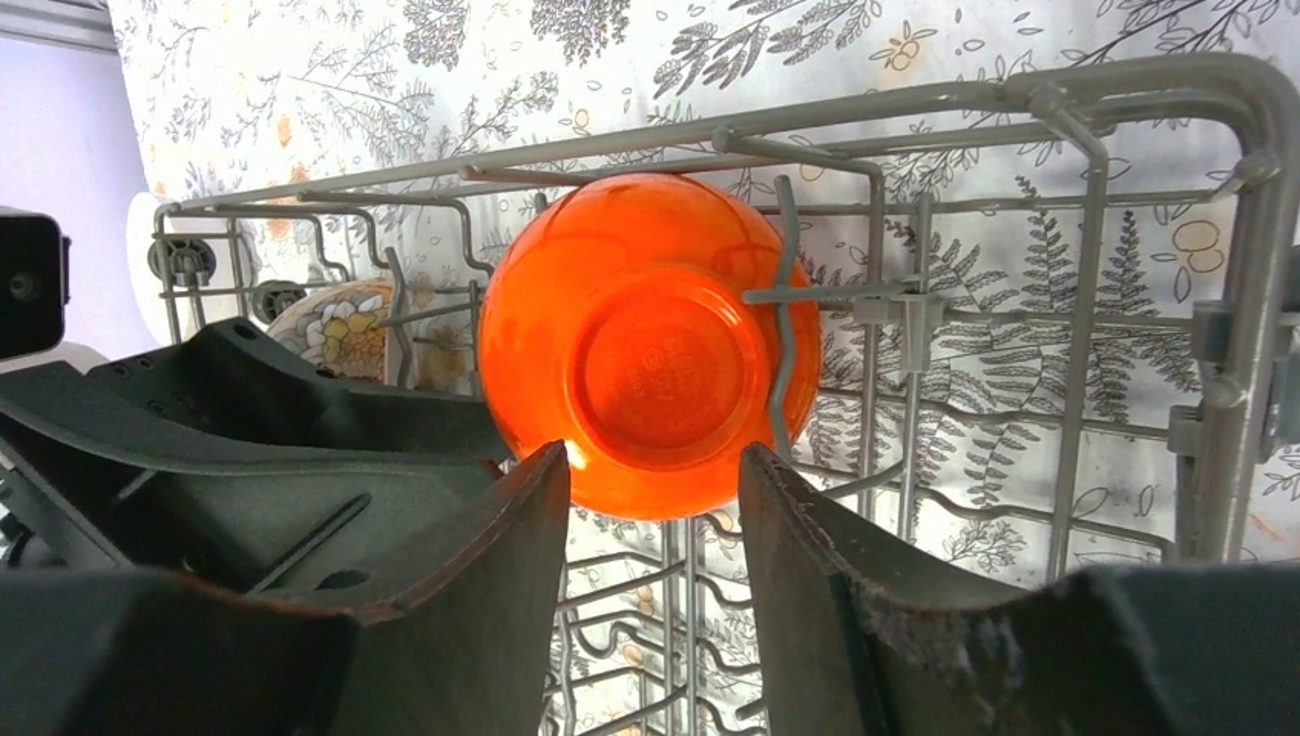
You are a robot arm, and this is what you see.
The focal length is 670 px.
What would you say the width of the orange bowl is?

about 84mm

